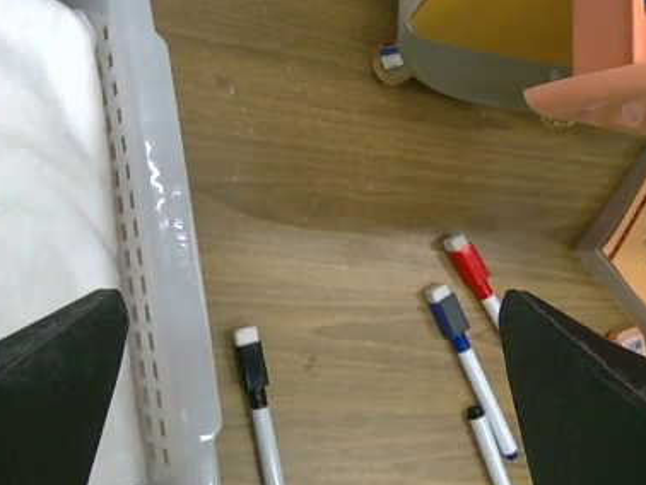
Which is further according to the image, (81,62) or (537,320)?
(81,62)

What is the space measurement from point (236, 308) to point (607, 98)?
21.4 cm

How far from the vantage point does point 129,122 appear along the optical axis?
9.21 inches

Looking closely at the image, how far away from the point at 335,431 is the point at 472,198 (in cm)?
15.6

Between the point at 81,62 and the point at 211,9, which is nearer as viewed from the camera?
the point at 81,62

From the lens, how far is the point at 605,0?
0.20m

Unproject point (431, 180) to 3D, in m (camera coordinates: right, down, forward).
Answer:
(0.064, -0.037, 0.390)

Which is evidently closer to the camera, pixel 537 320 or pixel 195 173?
pixel 537 320

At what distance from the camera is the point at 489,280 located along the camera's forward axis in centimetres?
39.8

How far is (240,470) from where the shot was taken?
0.34m

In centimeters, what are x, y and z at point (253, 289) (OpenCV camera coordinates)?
(-3.6, 2.4, 34.9)

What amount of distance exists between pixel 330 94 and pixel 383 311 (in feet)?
0.41

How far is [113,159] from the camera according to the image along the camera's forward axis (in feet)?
0.82

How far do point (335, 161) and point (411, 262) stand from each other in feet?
0.23

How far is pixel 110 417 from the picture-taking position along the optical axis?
0.764 ft

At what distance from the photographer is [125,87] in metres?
0.23

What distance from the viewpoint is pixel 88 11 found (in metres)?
0.25

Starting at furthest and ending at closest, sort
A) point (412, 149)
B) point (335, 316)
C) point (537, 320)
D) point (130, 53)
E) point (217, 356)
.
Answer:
point (412, 149), point (335, 316), point (217, 356), point (130, 53), point (537, 320)

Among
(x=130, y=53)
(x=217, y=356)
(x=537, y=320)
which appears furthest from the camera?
(x=217, y=356)

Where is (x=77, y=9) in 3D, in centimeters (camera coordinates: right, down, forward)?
(-9.2, -8.8, 25.1)

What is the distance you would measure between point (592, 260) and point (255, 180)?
21.6cm

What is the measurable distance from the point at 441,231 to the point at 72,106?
22.4cm

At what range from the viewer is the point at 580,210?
0.43 metres
